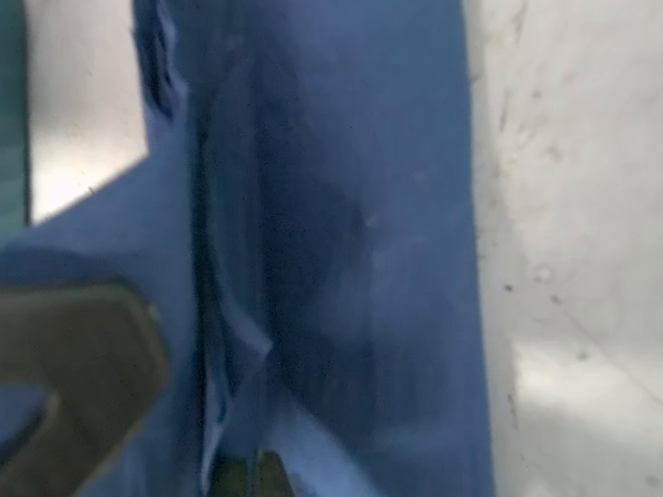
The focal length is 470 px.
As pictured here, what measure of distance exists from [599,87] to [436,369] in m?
0.06

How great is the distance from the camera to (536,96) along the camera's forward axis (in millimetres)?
89

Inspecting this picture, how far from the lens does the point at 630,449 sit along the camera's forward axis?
3.72 inches

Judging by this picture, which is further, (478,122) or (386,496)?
(386,496)

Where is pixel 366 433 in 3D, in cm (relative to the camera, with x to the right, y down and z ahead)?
(0.7, 3.9, 11.5)

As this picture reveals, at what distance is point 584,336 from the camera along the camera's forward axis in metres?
0.09

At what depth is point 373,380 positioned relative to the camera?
11.2 centimetres

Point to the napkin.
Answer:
[364, 168]

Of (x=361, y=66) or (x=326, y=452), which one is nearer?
(x=361, y=66)

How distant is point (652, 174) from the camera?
0.08 meters

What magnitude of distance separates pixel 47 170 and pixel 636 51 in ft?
0.71

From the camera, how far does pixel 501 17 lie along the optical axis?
89 mm

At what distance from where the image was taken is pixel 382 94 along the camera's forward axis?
0.10 m

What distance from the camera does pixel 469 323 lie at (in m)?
0.10

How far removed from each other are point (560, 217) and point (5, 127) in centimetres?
21.8

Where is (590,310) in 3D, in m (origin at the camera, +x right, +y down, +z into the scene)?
(0.043, 0.010, 0.093)

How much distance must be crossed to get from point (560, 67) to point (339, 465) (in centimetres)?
9.2

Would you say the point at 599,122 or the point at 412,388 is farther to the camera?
the point at 412,388
